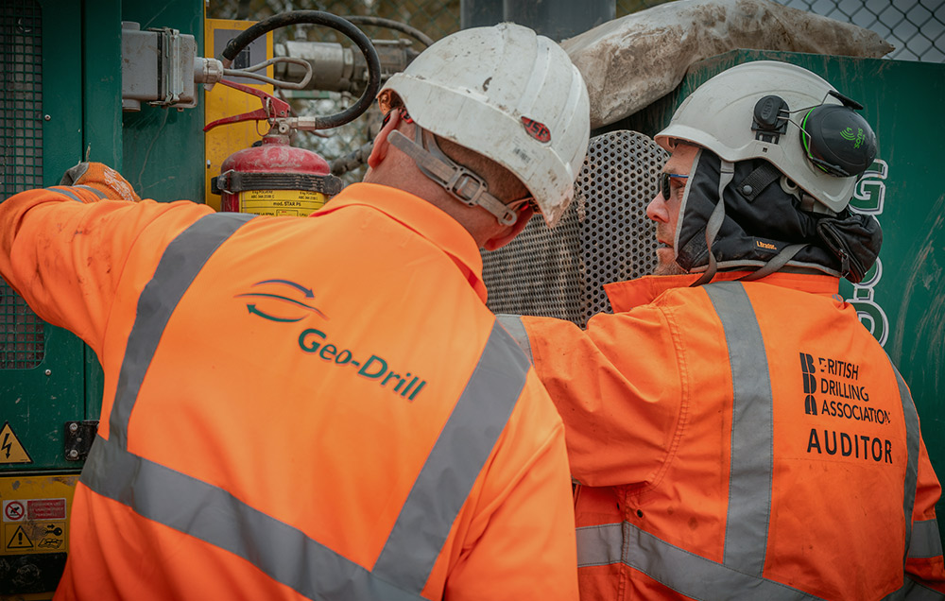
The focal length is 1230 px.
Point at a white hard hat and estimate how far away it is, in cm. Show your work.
Pixel: (780, 127)
Edge pixels: (687, 98), (874, 155)
Apparent span = √((874 − 687)² + (155 − 98)²) = 195 px
True span ≈ 26.4 cm
Depth = focal length × true span ÷ apparent span = 1230 × 26.4 ÷ 195 = 166.5 cm
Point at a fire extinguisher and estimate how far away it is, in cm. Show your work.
Pixel: (275, 156)
Edge pixels: (258, 213), (328, 14)
Apparent span = √((328 − 258)² + (213 − 14)²) = 211 px
True span ≈ 31.2 cm
Depth = focal length × true span ÷ apparent span = 1230 × 31.2 ÷ 211 = 181.9 cm
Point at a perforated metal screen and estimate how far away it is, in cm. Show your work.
Pixel: (583, 237)
Edge pixels: (517, 313), (661, 148)
Apparent span = √((661 − 517)² + (313 − 148)²) = 219 px
True span ≈ 34.5 cm
Depth = focal length × true span ÷ apparent span = 1230 × 34.5 ÷ 219 = 193.8 cm
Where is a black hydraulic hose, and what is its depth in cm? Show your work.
Pixel: (331, 24)
Edge pixels: (259, 22), (378, 88)
Apparent span = √((378 − 259)² + (88 − 22)²) = 136 px
True span ≈ 20.5 cm
Depth = focal length × true span ÷ apparent span = 1230 × 20.5 ÷ 136 = 185.4 cm
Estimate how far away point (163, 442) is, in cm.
120.6
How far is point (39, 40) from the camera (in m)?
1.547
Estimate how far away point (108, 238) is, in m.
1.300
